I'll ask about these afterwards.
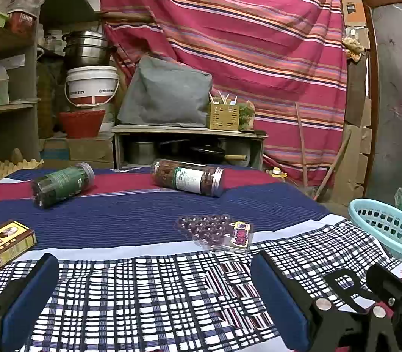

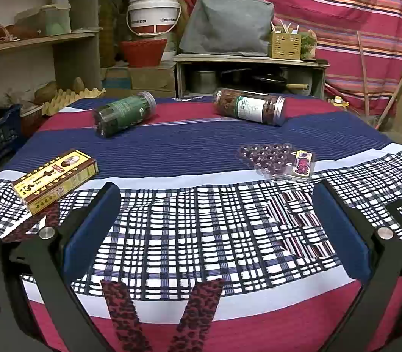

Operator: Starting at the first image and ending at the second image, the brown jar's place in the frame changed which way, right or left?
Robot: right
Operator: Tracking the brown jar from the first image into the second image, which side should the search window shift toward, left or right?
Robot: right
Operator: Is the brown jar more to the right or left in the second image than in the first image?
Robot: right
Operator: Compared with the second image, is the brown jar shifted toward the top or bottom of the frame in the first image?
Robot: bottom
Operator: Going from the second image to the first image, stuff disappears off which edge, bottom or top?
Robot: bottom
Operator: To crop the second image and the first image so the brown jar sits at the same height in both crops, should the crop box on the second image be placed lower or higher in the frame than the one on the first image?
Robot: higher
